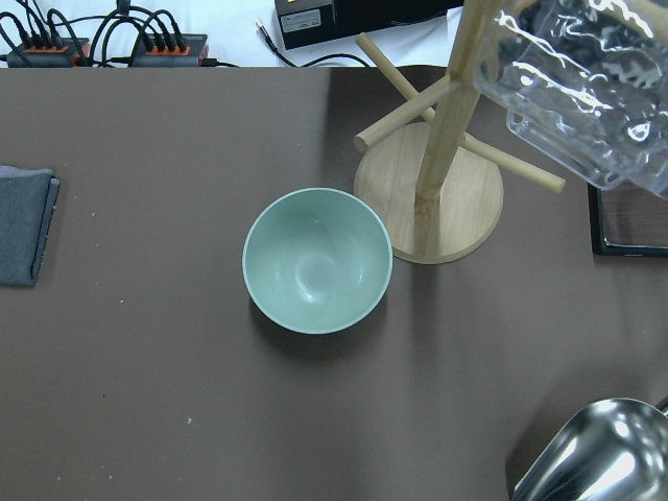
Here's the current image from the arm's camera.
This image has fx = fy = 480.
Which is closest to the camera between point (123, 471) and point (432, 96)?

point (432, 96)

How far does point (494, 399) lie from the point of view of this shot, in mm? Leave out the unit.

445

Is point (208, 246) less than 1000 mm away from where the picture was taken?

yes

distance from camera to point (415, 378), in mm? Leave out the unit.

454

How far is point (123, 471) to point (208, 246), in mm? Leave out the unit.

225

